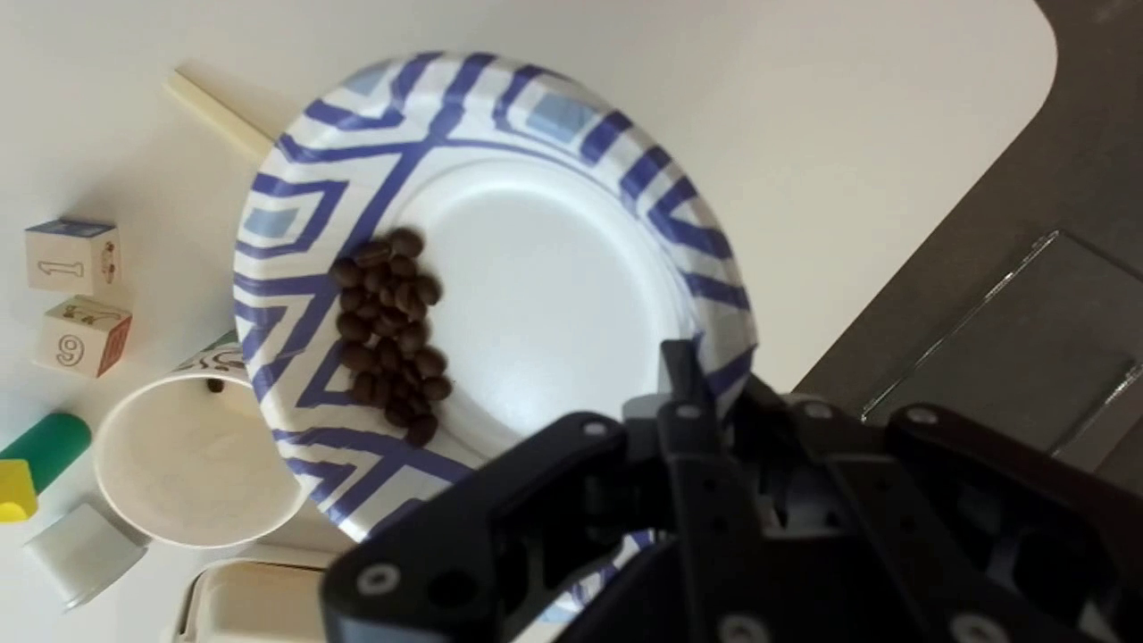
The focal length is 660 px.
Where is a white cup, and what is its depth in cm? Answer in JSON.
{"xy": [192, 474], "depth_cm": 33.4}
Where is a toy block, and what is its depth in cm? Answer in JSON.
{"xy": [69, 246], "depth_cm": 32.8}
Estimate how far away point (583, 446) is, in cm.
11.5
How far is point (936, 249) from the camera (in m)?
1.375
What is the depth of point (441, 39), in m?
0.363
